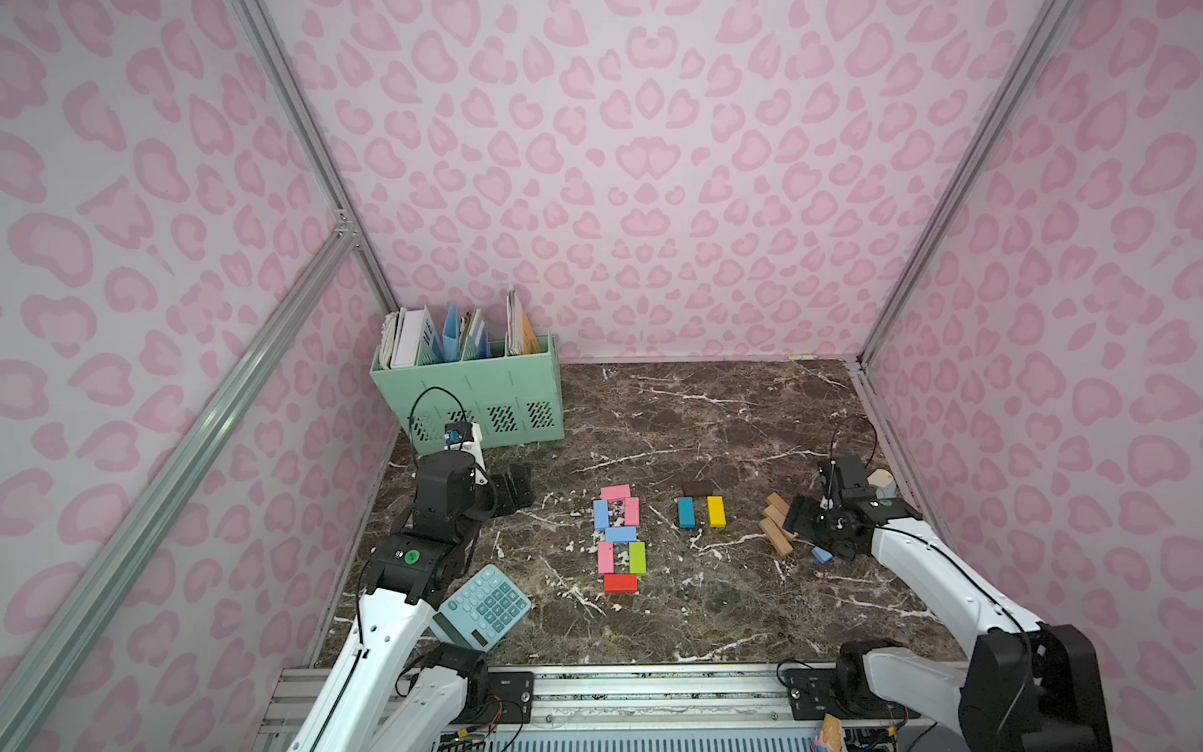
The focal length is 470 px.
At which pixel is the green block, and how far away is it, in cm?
(637, 551), 90.3 cm
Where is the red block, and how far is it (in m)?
(616, 583), 0.867 m
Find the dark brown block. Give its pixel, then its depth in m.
(691, 487), 0.993 m
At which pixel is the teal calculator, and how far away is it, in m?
(482, 611), 0.820 m
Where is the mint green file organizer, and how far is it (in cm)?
(515, 398), 95.4 cm
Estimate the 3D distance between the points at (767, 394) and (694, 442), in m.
0.246
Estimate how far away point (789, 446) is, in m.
1.065
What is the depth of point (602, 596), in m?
0.858
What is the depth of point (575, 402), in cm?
115.8
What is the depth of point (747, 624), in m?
0.825
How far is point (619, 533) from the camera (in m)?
0.922
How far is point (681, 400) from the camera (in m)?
1.157
